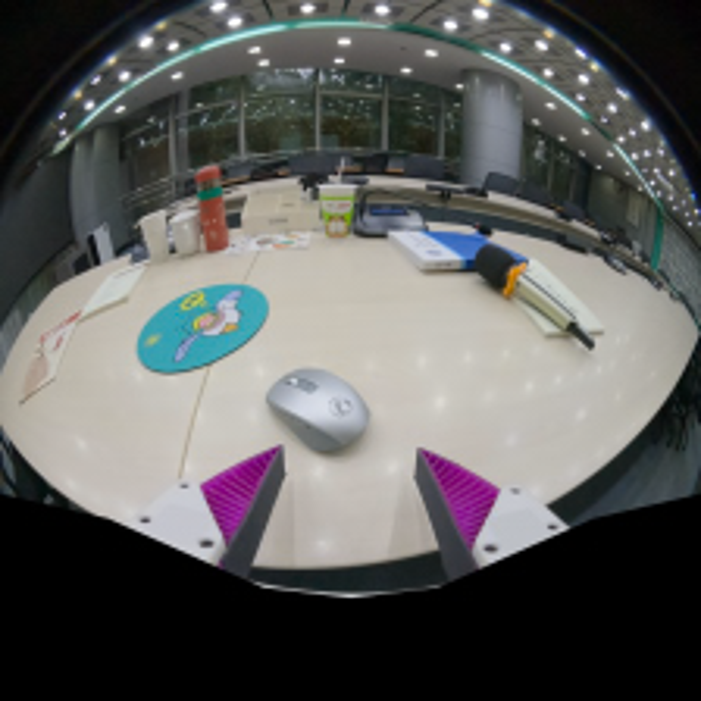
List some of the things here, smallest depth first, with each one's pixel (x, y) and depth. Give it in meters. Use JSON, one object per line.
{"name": "silver computer mouse", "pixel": [320, 408], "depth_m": 0.215}
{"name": "teal round mouse pad", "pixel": [195, 330], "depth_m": 0.345}
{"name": "black microphone", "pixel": [496, 264], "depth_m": 0.416}
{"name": "white paper cup", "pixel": [154, 226], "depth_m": 0.518}
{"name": "blue and white book", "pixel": [455, 251], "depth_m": 0.518}
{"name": "open notebook", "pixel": [536, 270], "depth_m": 0.524}
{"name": "white paper cup", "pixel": [186, 226], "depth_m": 0.537}
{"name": "green and white cup", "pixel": [336, 201], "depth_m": 0.556}
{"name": "red bottle", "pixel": [214, 226], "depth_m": 0.564}
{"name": "paper card", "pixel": [292, 239], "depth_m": 0.634}
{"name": "paper card", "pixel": [236, 242], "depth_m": 0.642}
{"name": "black conference phone", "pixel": [377, 220], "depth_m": 0.648}

